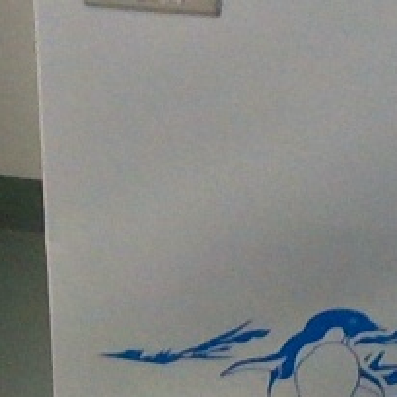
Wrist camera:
**Question:** depth of point column 162, row 28
**Answer:** 0.392 m

**Question:** how much further is point column 148, row 228 than point column 292, row 43 from the cam
**Answer:** 0.076 m

**Question:** Point column 111, row 304 farther than point column 287, row 111 by?
**Answer:** 0.095 m

**Question:** Can you tell how far point column 121, row 45 is from the camera?
**Answer:** 0.401 m

**Question:** Find the depth of point column 366, row 39.
**Answer:** 0.386 m

